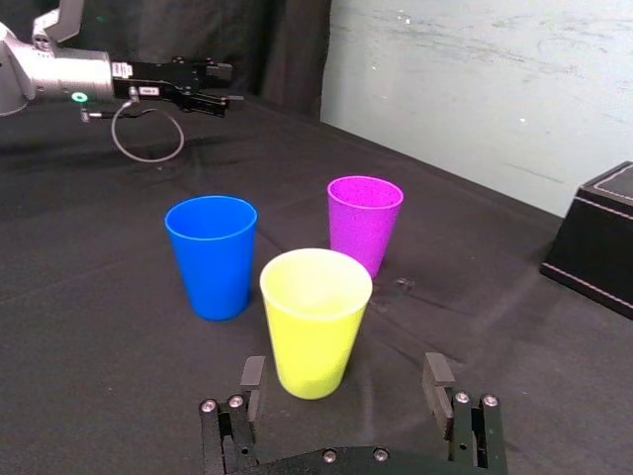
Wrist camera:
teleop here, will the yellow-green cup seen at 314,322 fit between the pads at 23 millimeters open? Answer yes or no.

no

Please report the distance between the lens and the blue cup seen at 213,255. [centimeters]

about 26.0 centimeters

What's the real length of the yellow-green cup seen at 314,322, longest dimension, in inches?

about 3.7 inches

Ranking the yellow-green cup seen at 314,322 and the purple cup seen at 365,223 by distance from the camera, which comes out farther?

the purple cup

